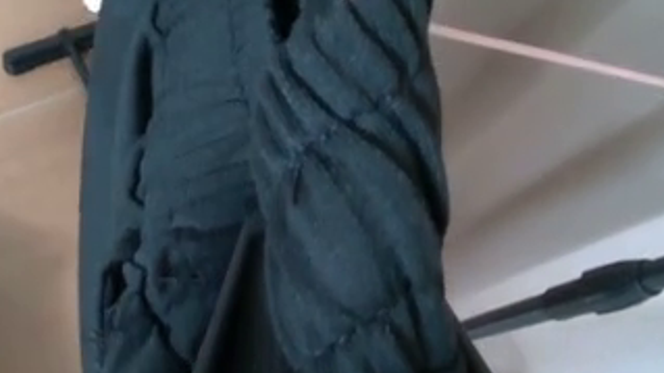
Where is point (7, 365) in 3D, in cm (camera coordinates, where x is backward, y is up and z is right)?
(-104.0, -29.3, -53.3)

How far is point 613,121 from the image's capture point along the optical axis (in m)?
0.817

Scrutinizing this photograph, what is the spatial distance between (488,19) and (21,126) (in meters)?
0.816

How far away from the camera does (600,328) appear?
3.135ft

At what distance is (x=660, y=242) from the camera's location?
0.742 metres

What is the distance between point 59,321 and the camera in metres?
1.092

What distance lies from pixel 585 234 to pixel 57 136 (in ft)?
2.945

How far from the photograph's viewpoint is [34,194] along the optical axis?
115.2 cm

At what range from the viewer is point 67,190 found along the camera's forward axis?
118.4cm

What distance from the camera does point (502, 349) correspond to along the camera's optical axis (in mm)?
1173

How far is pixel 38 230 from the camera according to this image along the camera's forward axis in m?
1.134

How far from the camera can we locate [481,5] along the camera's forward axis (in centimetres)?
87.7

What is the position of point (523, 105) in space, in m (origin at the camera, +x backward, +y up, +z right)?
(-0.840, 0.094, 0.226)

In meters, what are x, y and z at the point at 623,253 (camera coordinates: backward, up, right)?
(-0.791, -0.078, 0.329)
